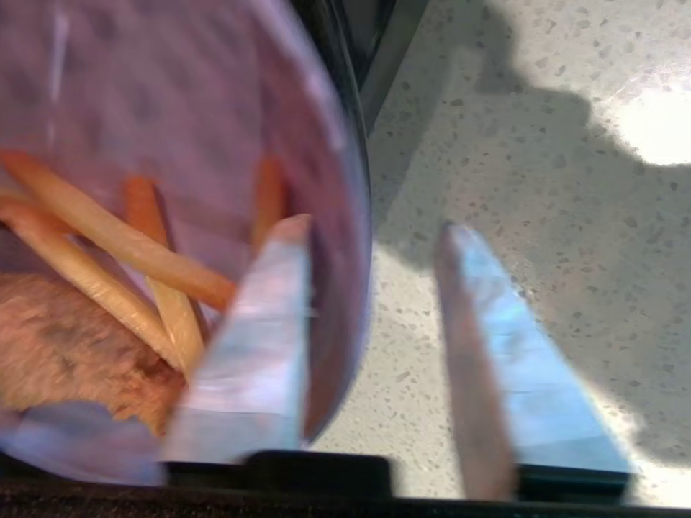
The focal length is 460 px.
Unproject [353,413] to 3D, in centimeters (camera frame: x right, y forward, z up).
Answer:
(0.5, 27.1, -9.1)

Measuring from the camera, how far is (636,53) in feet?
0.506

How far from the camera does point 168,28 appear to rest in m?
0.146

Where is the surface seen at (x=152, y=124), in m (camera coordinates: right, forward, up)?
(-0.069, 0.162, 0.048)

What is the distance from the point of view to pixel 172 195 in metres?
0.167

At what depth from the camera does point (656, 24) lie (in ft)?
0.492

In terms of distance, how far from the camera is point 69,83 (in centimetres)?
15.7

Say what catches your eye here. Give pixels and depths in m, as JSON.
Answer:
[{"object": "plate", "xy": [82, 86], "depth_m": 0.158}]

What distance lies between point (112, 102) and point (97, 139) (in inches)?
0.56

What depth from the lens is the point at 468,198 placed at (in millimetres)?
191

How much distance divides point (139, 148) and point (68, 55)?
0.038 metres

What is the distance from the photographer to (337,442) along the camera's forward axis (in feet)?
0.928

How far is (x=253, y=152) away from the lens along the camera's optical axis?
0.498 feet

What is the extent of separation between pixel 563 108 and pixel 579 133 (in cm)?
1.1

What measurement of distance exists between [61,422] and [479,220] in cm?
17.6
